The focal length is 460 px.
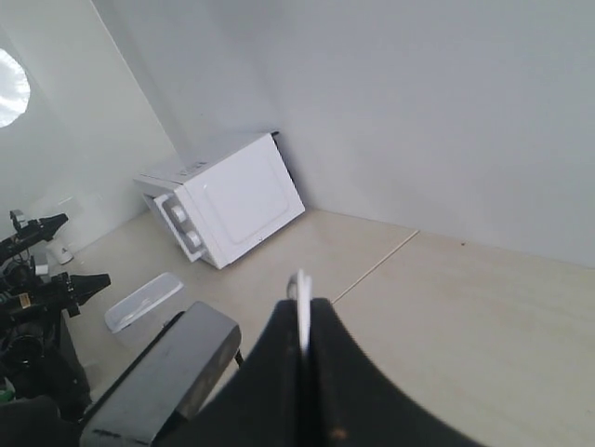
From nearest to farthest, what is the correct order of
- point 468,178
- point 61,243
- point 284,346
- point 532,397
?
point 284,346 < point 532,397 < point 468,178 < point 61,243

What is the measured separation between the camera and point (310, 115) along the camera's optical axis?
107.6 cm

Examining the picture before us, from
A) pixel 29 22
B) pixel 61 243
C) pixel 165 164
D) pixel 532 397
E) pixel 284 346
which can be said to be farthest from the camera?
pixel 61 243

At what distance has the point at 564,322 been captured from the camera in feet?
2.082

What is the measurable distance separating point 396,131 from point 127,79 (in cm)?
143.5

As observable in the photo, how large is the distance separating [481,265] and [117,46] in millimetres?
1717

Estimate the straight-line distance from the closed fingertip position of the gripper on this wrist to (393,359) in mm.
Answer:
630

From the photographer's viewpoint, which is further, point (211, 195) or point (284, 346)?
point (211, 195)

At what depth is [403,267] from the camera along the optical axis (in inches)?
35.13

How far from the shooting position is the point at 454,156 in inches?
31.21

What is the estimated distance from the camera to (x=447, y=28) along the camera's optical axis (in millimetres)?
671

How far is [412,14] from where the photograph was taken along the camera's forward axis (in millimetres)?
704

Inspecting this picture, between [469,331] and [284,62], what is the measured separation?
686mm

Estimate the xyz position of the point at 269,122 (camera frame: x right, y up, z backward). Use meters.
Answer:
(-0.073, 0.228, -1.251)

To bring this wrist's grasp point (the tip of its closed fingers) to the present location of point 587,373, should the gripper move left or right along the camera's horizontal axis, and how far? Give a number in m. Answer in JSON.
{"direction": "right", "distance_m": 0.350}

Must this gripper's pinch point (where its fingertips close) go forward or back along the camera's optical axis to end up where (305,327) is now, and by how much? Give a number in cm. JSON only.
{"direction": "back", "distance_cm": 2.0}

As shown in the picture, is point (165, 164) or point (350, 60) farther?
point (165, 164)

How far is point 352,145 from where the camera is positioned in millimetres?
1007

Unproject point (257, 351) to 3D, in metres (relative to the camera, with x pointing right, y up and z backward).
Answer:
(-0.008, -0.028, -0.090)

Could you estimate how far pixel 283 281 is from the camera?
1031 millimetres

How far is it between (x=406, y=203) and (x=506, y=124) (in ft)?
1.045

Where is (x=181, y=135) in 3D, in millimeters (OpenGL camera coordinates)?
(-480, 297, -1931)

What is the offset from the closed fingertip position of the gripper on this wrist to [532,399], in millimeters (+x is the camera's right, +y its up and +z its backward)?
(283, -199, -437)

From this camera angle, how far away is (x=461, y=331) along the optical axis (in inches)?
27.32

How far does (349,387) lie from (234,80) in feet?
4.162

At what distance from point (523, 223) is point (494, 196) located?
2.46 inches

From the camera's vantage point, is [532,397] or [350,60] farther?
[350,60]
